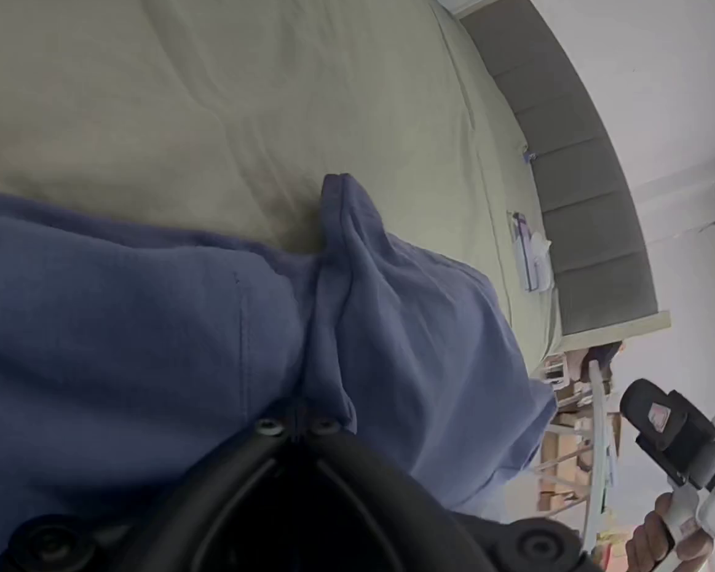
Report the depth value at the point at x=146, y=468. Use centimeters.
7.1 centimeters
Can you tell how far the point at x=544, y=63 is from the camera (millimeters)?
863 millimeters
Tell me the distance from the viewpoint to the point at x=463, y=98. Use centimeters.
45.5 centimeters
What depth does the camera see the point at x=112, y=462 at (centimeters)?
6.7 centimeters
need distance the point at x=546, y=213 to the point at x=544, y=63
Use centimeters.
49.2 centimeters
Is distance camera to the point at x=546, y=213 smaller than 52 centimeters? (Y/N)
N
